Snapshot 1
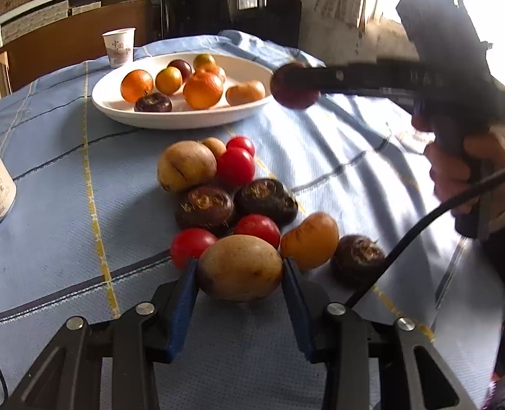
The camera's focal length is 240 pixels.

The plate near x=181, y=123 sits 0.22 m from the camera.
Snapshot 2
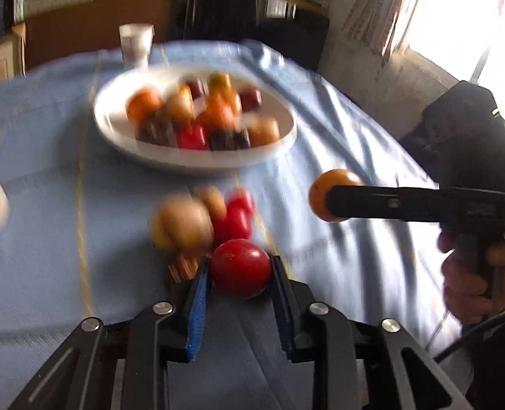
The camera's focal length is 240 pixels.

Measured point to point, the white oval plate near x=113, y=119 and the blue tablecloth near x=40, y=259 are 0.18 m apart.
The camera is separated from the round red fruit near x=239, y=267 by 0.11 m.
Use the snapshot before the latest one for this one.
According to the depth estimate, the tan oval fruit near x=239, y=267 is 0.10 m from the camera.
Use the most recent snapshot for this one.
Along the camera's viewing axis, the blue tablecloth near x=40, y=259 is 0.14 m out.
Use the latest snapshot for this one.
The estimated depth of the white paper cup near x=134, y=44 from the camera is 0.35 m.
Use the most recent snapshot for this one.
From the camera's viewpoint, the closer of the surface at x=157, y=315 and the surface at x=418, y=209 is the surface at x=157, y=315.
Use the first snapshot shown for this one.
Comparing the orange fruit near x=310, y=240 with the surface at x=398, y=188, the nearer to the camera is the orange fruit near x=310, y=240.
